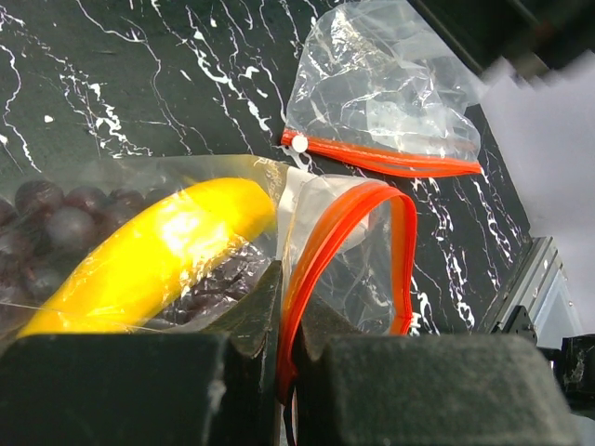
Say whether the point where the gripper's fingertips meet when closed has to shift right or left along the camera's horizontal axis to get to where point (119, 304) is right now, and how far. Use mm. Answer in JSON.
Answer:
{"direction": "left", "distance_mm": 77}

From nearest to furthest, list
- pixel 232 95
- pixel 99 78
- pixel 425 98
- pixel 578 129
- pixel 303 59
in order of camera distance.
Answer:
1. pixel 99 78
2. pixel 232 95
3. pixel 303 59
4. pixel 425 98
5. pixel 578 129

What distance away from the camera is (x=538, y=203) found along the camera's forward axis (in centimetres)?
62.9

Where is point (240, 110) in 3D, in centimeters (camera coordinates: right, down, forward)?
(-4.2, -9.6, 30.2)

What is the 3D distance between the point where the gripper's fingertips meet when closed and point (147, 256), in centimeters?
7.2

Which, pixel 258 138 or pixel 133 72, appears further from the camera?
pixel 258 138

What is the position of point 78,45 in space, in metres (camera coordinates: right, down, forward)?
(-0.138, -0.117, 0.234)

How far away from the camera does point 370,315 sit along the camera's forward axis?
347 millimetres

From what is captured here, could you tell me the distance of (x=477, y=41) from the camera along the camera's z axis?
144 mm

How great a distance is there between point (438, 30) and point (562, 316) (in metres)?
0.703

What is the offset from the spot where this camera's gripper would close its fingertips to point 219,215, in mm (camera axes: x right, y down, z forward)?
(-36, -24, 44)

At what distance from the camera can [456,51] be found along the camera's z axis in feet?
0.481

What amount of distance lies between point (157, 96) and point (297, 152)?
0.126 meters

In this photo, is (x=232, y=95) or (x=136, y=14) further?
(x=232, y=95)

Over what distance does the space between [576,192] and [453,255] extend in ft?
1.000

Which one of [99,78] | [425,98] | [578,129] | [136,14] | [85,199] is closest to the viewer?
[85,199]

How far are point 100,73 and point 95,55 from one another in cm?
1.3

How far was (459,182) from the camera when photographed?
1.644 ft

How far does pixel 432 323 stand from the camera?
1.362 feet

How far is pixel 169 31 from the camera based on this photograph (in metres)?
0.274

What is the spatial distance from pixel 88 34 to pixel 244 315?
0.799 feet

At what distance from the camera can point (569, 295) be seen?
677 mm

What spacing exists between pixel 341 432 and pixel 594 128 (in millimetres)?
693

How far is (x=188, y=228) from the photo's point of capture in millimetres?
187

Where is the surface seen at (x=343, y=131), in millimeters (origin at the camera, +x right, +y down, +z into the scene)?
(51, -90, 350)

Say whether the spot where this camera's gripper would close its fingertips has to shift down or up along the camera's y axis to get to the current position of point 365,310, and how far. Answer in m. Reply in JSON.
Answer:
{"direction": "down", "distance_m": 0.062}

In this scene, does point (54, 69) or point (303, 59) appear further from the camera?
point (303, 59)
